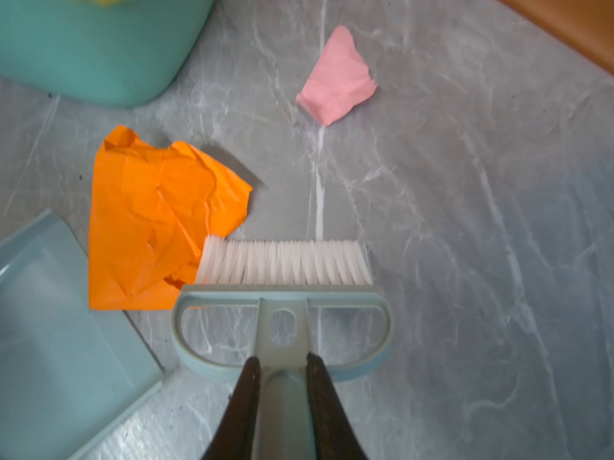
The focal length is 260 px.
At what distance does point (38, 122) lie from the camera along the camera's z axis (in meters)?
0.178

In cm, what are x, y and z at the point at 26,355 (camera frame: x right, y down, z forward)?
(-17.0, 7.1, 14.3)

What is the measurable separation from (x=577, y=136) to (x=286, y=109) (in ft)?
0.721

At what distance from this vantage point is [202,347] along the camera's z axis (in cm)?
15.4

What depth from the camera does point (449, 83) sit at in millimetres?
216

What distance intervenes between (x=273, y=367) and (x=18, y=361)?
0.573 ft

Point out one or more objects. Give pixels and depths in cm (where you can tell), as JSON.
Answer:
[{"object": "flat creased orange paper scrap", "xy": [147, 222], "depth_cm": 15.7}, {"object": "grey marble-patterned table", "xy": [482, 239], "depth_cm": 18.6}, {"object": "grey-blue hand brush", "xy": [283, 314]}]

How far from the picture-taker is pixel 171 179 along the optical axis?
0.161 metres

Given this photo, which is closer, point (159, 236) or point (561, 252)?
point (159, 236)

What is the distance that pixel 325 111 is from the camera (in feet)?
0.640

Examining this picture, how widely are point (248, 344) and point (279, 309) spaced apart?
0.062 metres

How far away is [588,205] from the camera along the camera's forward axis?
199 millimetres

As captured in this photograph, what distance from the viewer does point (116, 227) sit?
15.5 centimetres

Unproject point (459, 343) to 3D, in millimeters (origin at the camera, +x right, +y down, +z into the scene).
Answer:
(91, 64, 169)

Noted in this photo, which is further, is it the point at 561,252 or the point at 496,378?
the point at 561,252

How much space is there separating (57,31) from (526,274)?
0.304 metres

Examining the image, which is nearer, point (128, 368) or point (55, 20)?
point (55, 20)

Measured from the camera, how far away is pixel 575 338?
0.577 ft
